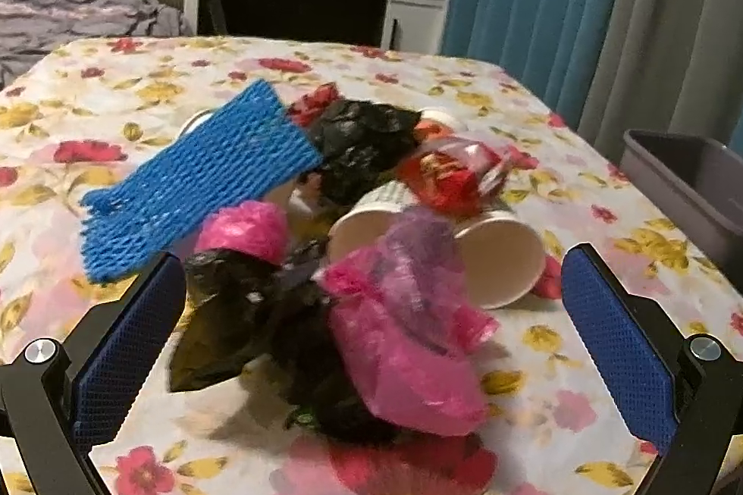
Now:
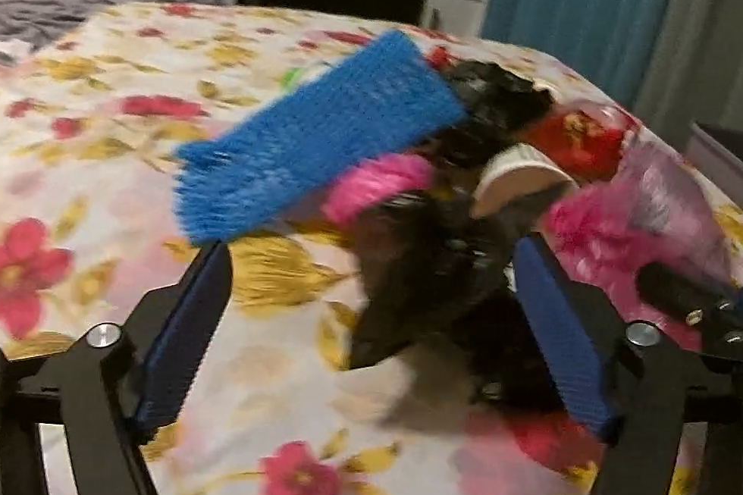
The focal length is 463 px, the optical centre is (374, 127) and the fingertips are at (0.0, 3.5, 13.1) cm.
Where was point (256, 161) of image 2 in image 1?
[145, 208]
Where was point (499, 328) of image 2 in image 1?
[313, 368]
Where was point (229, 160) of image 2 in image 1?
[123, 207]
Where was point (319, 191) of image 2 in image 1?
[191, 234]
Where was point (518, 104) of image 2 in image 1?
[387, 143]
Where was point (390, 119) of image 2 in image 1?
[253, 167]
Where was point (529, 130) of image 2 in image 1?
[401, 167]
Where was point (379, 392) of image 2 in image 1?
[219, 411]
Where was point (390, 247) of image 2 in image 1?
[195, 296]
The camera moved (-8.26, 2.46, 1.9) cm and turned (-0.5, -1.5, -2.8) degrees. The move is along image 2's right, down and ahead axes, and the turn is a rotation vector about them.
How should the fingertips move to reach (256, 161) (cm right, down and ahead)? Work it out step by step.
Match in image 1: (145, 208)
Lens distortion: too large to triangulate
Depth by eye ≈ 27.0 cm
Right of the camera ≈ -7.0 cm
Down from the camera ≈ 2.1 cm
From the fingertips = (right, down, depth) - fingertips = (-7.0, 2.1, 27.0) - (0.0, 3.5, 13.1) = (-7.0, -1.4, 13.9) cm
Would closing now pinch that exact spot? no
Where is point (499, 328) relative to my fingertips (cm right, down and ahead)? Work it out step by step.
Match in image 1: (313, 368)
Lens distortion: too large to triangulate
Depth by eye ≈ 18.4 cm
Right of the camera ≈ 5.5 cm
Down from the camera ≈ 8.8 cm
From the fingertips = (right, down, depth) - fingertips = (5.5, 8.8, 18.4) - (0.0, 3.5, 13.1) = (5.5, 5.3, 5.3) cm
Would closing now pinch that exact spot? no
